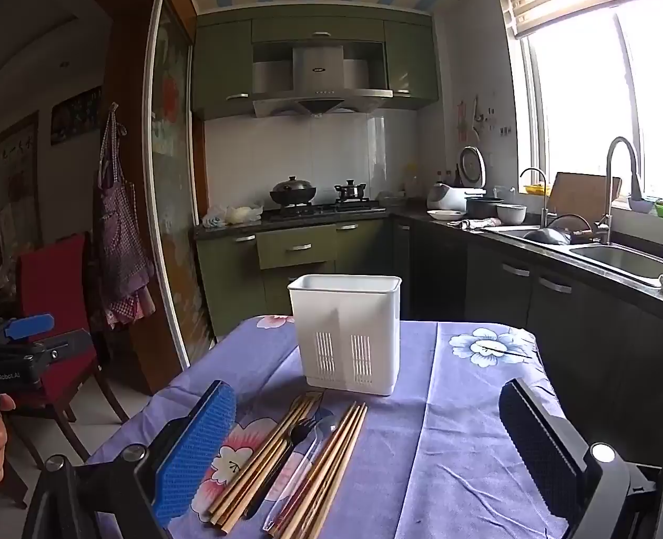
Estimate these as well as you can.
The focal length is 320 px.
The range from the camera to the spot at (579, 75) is 41.6 inches.
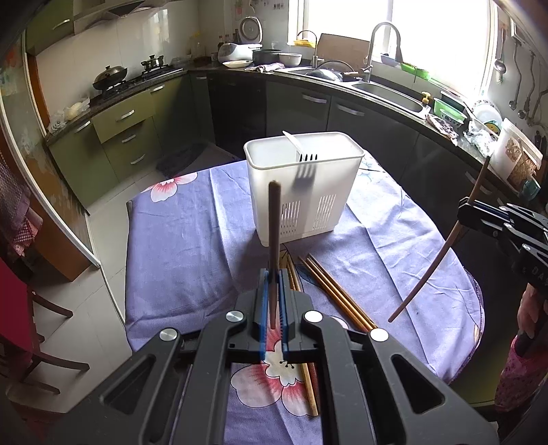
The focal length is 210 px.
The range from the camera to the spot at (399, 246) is 13.3 inches.
